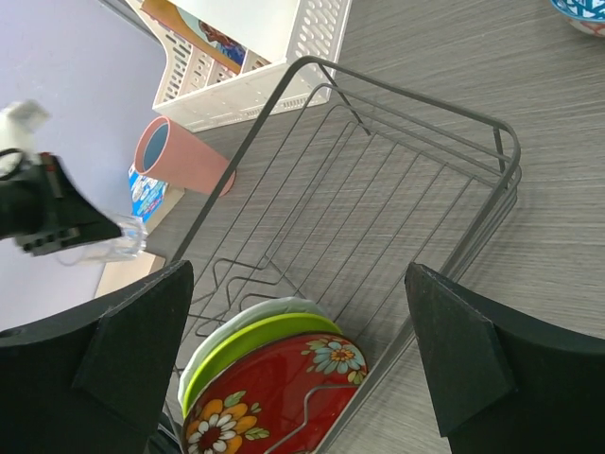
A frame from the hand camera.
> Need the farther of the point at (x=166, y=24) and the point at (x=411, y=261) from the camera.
the point at (x=166, y=24)
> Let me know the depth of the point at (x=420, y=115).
roughly 394 mm
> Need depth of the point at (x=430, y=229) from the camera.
roughly 350 mm
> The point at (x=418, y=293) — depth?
roughly 134 mm
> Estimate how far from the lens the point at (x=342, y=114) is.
roughly 466 mm
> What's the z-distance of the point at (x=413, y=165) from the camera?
roughly 381 mm
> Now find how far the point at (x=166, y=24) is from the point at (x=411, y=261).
roughly 440 mm
